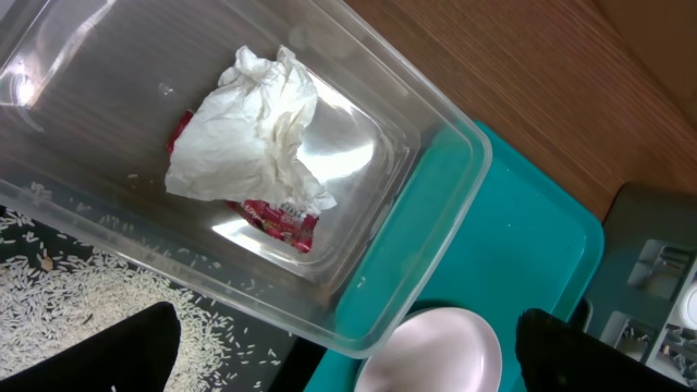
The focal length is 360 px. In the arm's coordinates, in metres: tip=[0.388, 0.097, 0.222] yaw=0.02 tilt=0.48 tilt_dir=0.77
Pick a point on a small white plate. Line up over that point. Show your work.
Small white plate: at (439, 355)
Going straight down, the gripper lands at: (262, 209)
Offset right in the image: about 0.197 m
Offset up in the image: about -0.185 m
Image right, in the arm's axes = (cos(yaw), sin(yaw)) = (cos(0.02), sin(0.02)) = (1.000, 0.020)
Image up, in the arm's axes = (-sin(yaw), cos(yaw)) = (-0.020, 1.000)
Move = offset right * image right + offset up * image up = 0.197 * (1.000, 0.020) + (-0.185) * (-0.020, 1.000) = (0.201, -0.181) m
Goal = tip + move = (0.388, 0.097) + (0.201, -0.181) = (0.589, -0.084) m
Distance to move = sqrt(0.201^2 + (-0.181)^2) = 0.270 m
Lined up before the move (within 0.02 m)? 0.270 >= 0.02, so no
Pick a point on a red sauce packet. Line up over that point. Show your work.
Red sauce packet: at (289, 224)
Going straight down, the gripper lands at: (262, 209)
Offset right in the image: about 0.020 m
Offset up in the image: about -0.013 m
Image right, in the arm's axes = (cos(yaw), sin(yaw)) = (cos(0.02), sin(0.02)) = (1.000, 0.020)
Image up, in the arm's axes = (-sin(yaw), cos(yaw)) = (-0.020, 1.000)
Move = offset right * image right + offset up * image up = 0.020 * (1.000, 0.020) + (-0.013) * (-0.020, 1.000) = (0.020, -0.013) m
Goal = tip + move = (0.388, 0.097) + (0.020, -0.013) = (0.408, 0.084) m
Distance to move = sqrt(0.020^2 + (-0.013)^2) = 0.024 m
Lined up before the move (within 0.02 m)? 0.024 >= 0.02, so no
